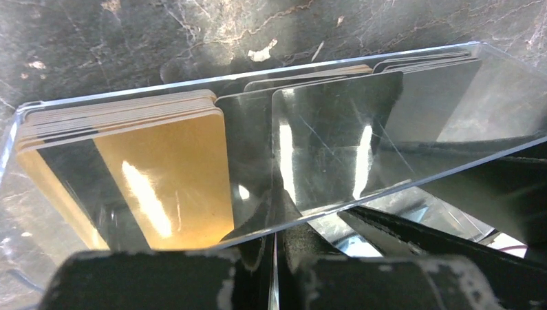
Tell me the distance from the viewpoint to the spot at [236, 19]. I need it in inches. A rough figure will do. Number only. 4
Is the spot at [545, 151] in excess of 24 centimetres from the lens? no
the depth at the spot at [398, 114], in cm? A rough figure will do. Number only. 13
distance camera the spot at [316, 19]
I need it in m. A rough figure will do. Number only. 0.10
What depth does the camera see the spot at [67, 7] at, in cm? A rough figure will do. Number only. 8
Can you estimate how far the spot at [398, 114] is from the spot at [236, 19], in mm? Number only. 82
